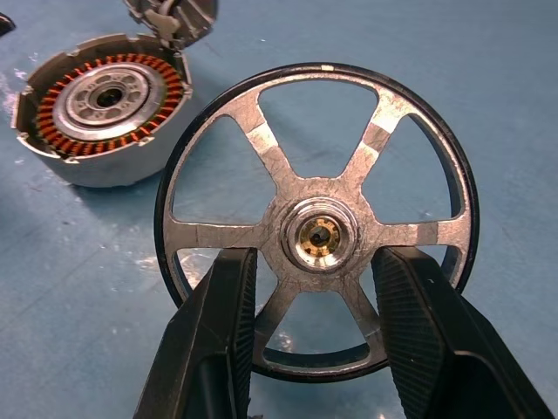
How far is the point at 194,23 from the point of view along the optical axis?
169 millimetres

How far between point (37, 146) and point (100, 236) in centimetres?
5.7

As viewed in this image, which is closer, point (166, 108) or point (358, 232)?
point (358, 232)

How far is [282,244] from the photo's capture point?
3.52 inches

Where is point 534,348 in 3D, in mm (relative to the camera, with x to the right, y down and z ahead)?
(111, 60, 148)

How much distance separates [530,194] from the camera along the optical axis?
7.37 inches

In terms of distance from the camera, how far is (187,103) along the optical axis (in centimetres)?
19.0

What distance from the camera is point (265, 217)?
3.53 inches

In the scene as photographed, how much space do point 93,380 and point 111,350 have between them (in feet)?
0.042

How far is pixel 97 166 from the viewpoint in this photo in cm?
17.2

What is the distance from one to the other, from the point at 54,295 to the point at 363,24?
0.863 feet

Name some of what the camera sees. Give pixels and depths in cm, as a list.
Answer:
- housing (105, 96): 19.9 cm

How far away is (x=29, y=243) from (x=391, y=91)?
0.637ft

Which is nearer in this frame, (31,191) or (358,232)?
(358,232)

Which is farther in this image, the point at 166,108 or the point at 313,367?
the point at 166,108

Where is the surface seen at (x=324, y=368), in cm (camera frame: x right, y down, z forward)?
(1.3, 4.3, 9.3)

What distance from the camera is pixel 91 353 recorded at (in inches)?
5.99

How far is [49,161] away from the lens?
17.4 cm
